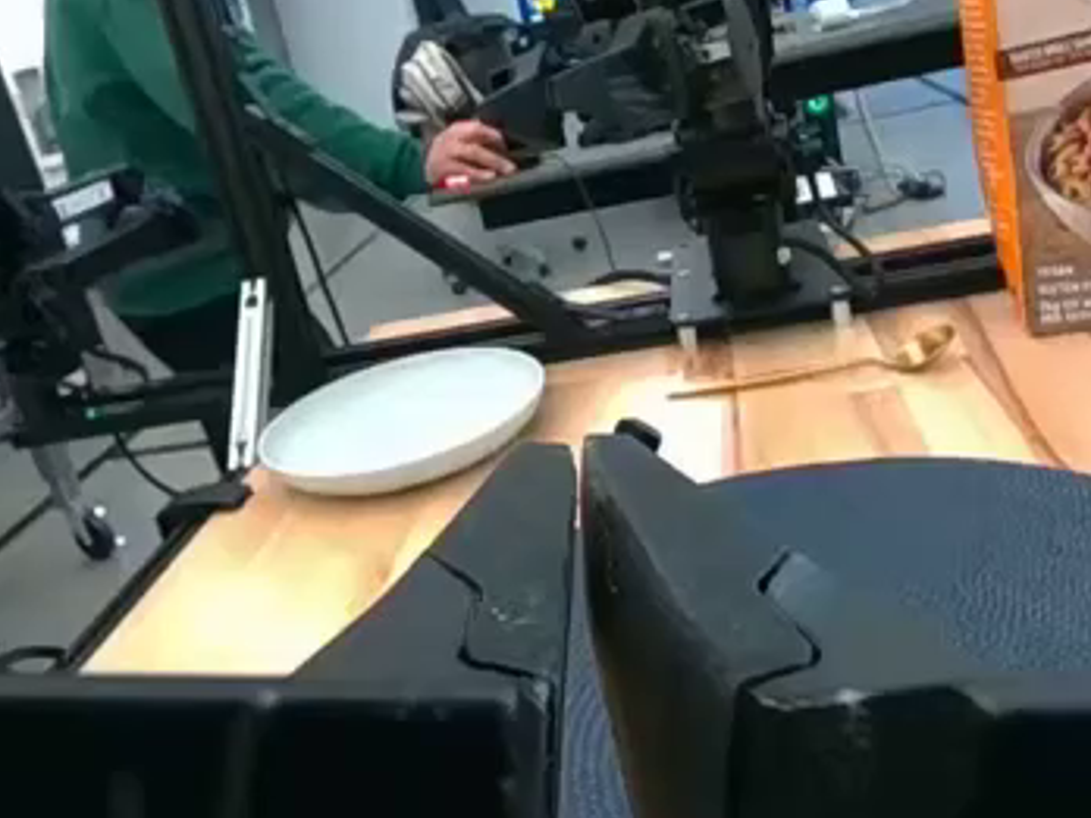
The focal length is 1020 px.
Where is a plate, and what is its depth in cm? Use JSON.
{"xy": [409, 421], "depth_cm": 70.3}
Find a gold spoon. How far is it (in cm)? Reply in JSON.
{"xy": [917, 355], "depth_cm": 61.3}
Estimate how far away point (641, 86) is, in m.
0.57
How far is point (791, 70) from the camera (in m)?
1.12
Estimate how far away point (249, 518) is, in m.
0.63
